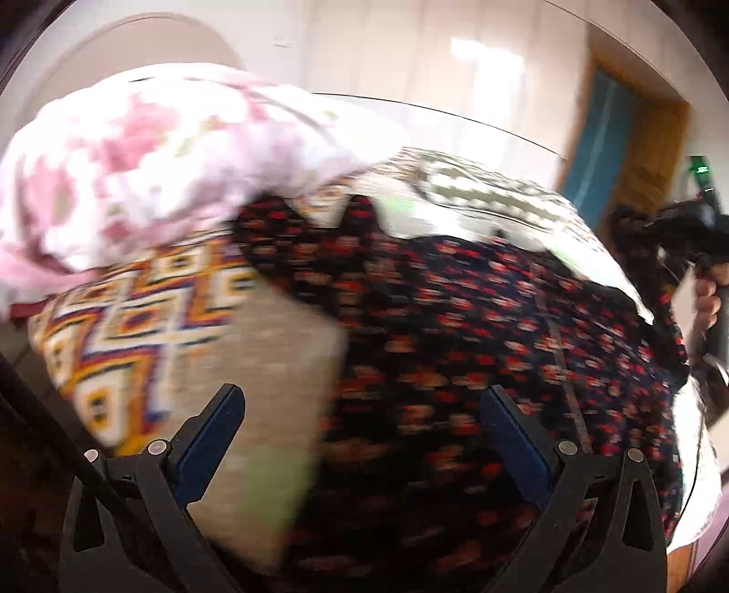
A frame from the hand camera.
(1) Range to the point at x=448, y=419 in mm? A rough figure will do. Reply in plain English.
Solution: Measured from the camera, the point at x=448, y=419 is 221 mm away.
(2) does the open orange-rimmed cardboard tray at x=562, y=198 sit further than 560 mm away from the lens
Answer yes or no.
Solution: This photo doesn't show any open orange-rimmed cardboard tray.
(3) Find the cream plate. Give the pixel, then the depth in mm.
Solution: This image doesn't seem to have a cream plate in it.
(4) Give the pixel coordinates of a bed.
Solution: x=282, y=346
